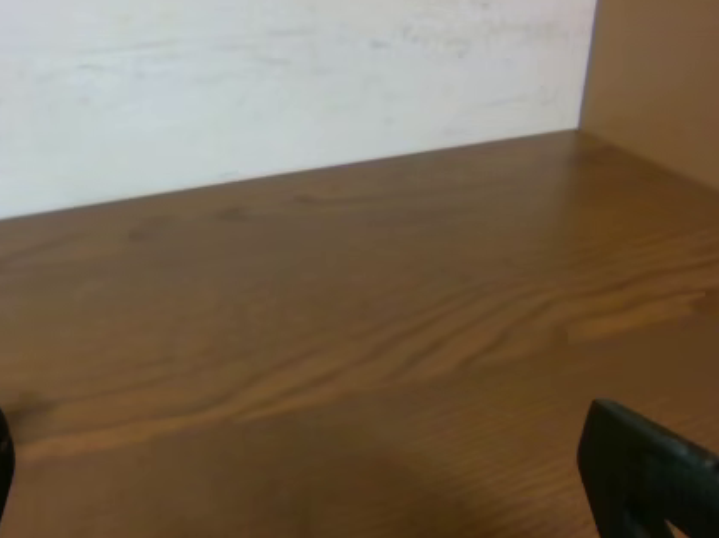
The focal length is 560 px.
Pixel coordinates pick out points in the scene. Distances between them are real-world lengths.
<question>Any idea how far the spot at column 426, row 203 is from the spot at column 48, row 264? Answer in a sentence.</question>
<answer>It comes to 13.9 in.</answer>
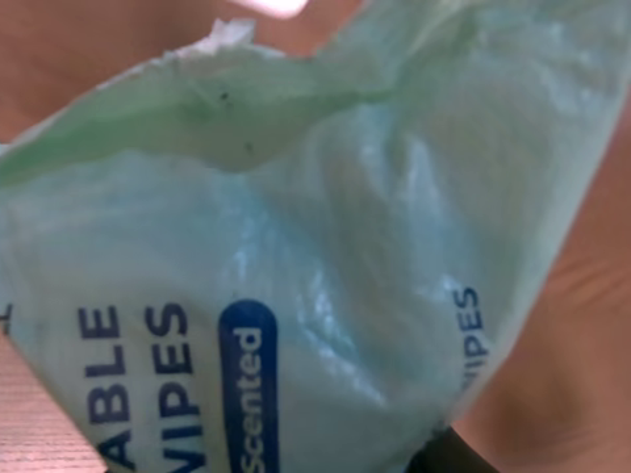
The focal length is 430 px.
<question>Any idea how far the spot at column 626, row 318 is from the spot at column 484, row 452? Answer in a sentence.</question>
<answer>It comes to 11.4 in.</answer>
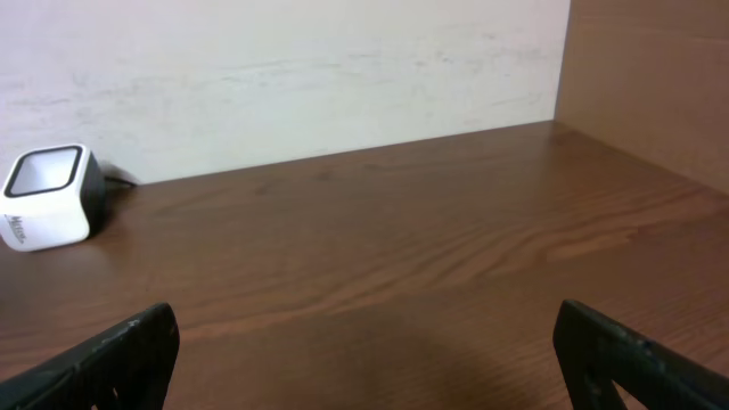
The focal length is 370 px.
<question>Any idea how far the spot at column 466, row 206 is from the spot at column 422, row 330? Answer in a sentence.</question>
<answer>It comes to 7.9 in.</answer>
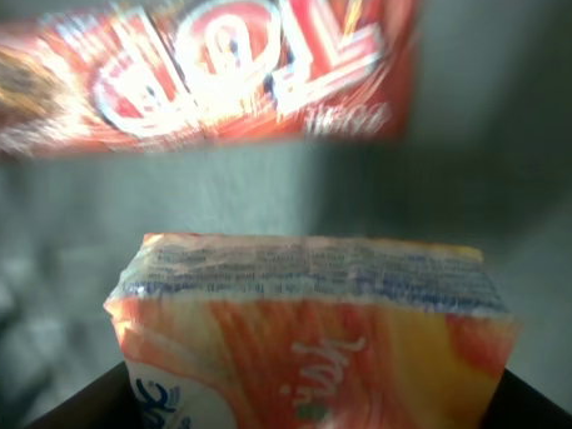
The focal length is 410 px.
<question>Any idea how far the spot at column 195, row 93 is from the spot at column 252, row 44? Answer in a sentence.</question>
<answer>It comes to 0.9 in.</answer>
